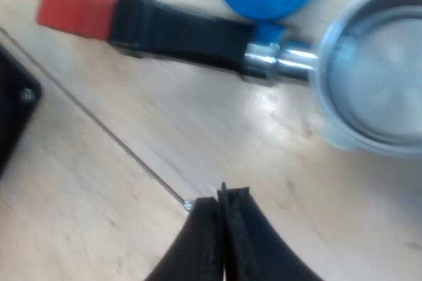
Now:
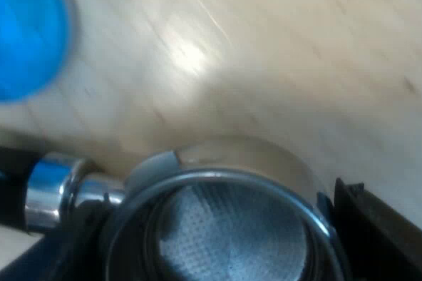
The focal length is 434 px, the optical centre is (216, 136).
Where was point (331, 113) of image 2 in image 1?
out of view
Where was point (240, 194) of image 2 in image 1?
out of view
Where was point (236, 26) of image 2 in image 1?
out of view
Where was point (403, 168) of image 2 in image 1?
out of view
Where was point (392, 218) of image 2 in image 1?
on the gripper
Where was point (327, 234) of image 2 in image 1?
out of view
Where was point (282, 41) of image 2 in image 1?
out of view
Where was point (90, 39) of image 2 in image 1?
out of view
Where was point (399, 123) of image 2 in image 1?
out of view
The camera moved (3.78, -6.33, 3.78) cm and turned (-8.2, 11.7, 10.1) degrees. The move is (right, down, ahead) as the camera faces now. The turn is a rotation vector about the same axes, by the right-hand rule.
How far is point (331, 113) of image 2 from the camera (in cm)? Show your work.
Match in image 1: out of view, so can't triangulate
Estimated depth ≈ 12.1 cm
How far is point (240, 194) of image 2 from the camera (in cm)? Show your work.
Match in image 1: out of view, so can't triangulate
Estimated depth ≈ 11.6 cm
